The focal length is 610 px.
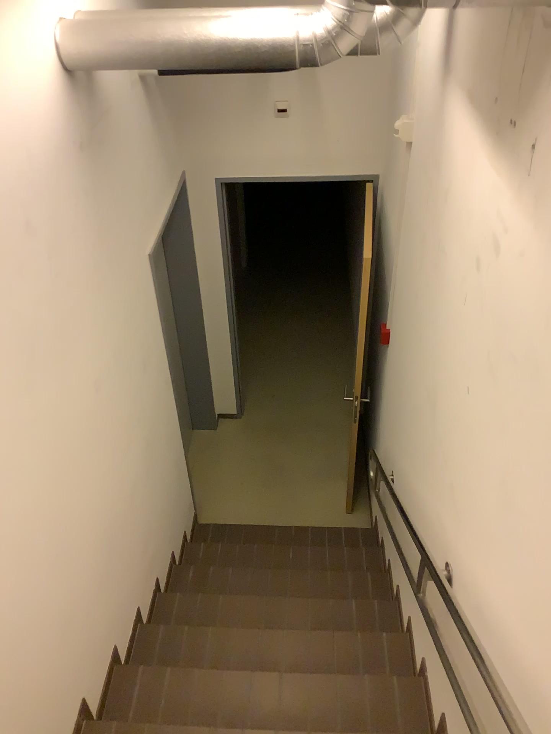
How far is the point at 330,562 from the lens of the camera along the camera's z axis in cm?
344

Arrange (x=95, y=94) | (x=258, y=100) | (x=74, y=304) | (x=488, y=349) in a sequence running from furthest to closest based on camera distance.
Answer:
(x=258, y=100) → (x=95, y=94) → (x=74, y=304) → (x=488, y=349)

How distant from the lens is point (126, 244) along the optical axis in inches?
102

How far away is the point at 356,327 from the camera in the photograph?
362 centimetres

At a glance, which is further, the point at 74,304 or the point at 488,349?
the point at 74,304

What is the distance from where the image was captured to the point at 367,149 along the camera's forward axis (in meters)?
3.56

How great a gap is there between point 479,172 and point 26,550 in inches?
60.5

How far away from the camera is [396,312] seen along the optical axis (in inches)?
120

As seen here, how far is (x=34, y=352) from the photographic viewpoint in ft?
5.49

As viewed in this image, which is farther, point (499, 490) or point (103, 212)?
point (103, 212)

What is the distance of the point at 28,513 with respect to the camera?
5.33 ft

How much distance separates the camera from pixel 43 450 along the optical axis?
1725 mm

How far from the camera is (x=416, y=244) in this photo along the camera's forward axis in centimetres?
247

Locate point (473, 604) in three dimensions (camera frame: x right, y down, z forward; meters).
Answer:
(0.52, 0.64, 1.59)

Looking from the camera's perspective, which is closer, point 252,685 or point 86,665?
point 86,665

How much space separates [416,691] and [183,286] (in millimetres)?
2865

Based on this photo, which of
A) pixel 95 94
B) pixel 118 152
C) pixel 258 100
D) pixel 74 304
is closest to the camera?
pixel 74 304

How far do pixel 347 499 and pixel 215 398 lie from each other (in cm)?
125

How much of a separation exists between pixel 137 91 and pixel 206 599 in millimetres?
2404

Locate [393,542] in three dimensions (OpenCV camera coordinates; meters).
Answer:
(0.57, 0.88, 2.95)

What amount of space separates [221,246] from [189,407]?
132 cm

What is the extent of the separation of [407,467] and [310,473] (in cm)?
186

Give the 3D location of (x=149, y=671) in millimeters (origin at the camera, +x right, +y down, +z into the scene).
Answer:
(-488, 1218, 2381)
